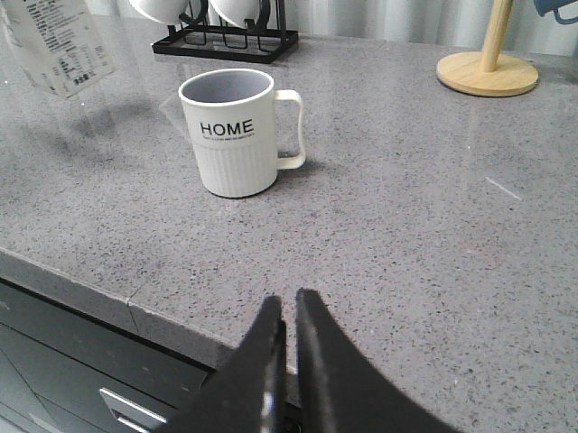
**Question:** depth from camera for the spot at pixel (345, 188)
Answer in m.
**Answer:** Its depth is about 0.409 metres.

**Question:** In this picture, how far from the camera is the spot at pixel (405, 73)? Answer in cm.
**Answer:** Roughly 61.6 centimetres from the viewpoint.

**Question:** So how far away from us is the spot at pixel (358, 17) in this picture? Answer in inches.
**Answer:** Looks like 29.9 inches.

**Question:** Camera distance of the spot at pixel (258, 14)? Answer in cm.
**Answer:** I'd estimate 66.0 centimetres.

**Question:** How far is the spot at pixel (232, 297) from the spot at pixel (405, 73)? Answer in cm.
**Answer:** My estimate is 44.2 centimetres.

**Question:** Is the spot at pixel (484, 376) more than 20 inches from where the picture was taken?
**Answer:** no

